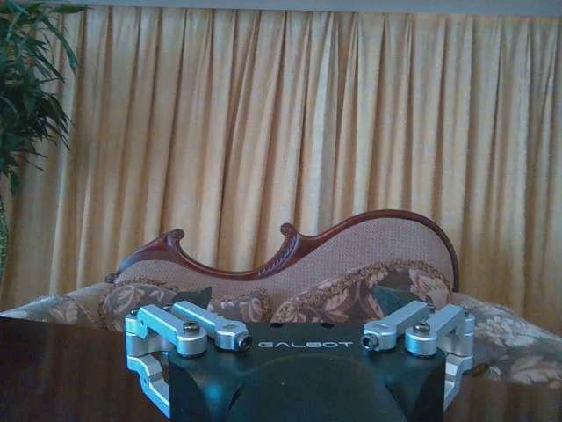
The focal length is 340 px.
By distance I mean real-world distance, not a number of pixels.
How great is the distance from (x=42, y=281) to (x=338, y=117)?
7.591 feet

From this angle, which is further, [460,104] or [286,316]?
[460,104]

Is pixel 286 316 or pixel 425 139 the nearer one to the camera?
pixel 286 316

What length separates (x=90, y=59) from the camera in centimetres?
236.6

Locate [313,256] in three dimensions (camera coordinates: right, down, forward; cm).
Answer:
(17.4, 20.5, 165.9)

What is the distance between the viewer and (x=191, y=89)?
7.592ft

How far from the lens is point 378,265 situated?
4.596ft

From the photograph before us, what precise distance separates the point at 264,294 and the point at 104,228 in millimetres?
1419

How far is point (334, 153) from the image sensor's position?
2.219 meters

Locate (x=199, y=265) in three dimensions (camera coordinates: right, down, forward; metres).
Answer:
(-0.389, 0.259, 1.733)

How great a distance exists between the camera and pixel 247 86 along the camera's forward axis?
227.9 cm

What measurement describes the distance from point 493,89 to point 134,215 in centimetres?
246.5

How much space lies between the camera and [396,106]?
2.202 m

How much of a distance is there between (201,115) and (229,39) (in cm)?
54.0

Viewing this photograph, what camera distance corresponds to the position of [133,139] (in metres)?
2.330

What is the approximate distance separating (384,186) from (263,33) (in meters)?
1.286

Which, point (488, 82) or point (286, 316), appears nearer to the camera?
point (286, 316)

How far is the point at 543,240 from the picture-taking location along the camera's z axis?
2.111m

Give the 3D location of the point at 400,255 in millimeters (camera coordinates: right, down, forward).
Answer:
(560, 189, 1549)

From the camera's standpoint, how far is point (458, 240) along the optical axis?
6.893ft

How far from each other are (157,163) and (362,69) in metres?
1.485
